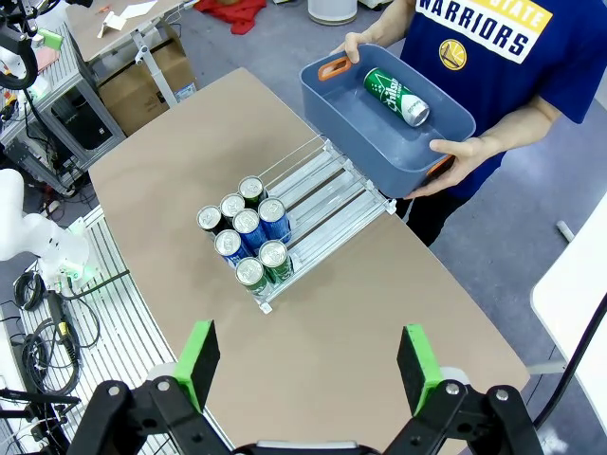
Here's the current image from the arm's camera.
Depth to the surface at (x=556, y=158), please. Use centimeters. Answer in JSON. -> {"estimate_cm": 181.7}
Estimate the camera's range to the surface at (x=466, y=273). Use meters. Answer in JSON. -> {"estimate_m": 1.620}
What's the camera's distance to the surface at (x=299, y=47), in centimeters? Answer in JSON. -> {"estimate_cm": 223.2}
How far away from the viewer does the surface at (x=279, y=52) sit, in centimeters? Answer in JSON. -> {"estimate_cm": 222.7}
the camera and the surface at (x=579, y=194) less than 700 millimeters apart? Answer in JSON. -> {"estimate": false}
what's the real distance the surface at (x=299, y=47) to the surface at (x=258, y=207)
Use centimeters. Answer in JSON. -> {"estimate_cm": 205.8}
